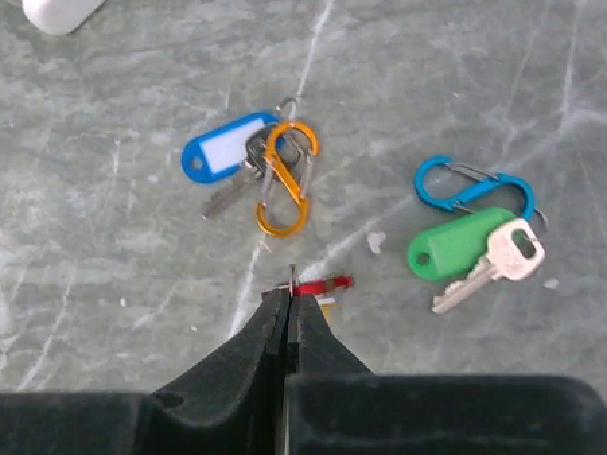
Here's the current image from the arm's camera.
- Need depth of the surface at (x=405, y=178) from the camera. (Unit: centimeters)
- 23.5 centimeters
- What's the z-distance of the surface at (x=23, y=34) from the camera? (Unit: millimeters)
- 262 millimeters
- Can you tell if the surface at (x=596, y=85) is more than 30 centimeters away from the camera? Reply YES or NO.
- NO
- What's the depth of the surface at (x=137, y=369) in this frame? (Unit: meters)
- 0.230 meters
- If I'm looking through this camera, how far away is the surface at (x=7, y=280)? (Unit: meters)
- 0.242 meters
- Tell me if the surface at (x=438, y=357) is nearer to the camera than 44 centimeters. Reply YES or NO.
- YES
